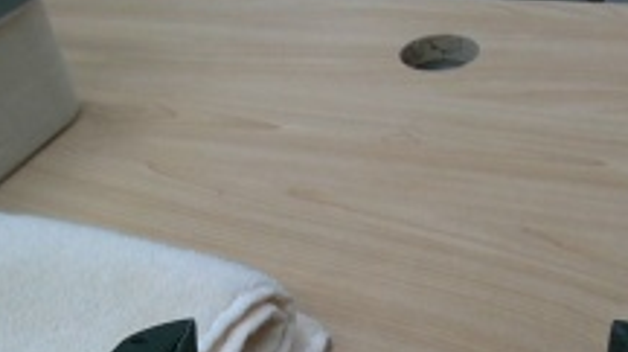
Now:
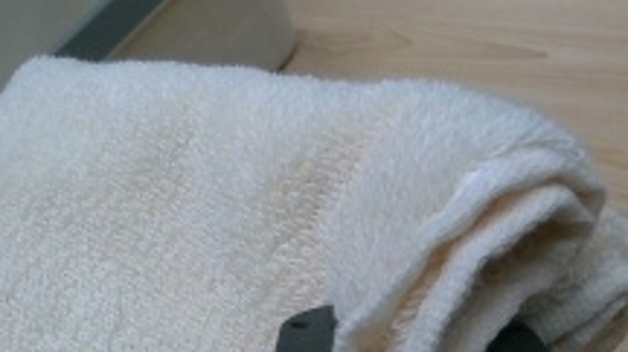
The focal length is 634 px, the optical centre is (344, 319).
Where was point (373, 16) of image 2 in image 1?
[149, 93]
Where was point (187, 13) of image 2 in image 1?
out of view
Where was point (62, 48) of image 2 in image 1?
out of view
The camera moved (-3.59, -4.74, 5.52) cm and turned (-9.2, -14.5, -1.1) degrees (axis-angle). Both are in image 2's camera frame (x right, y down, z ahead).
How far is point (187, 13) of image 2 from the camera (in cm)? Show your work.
Match in image 1: out of view, so can't triangulate
Depth ≈ 27.2 cm
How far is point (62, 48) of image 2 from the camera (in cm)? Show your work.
Match in image 1: out of view, so can't triangulate
Depth ≈ 23.2 cm
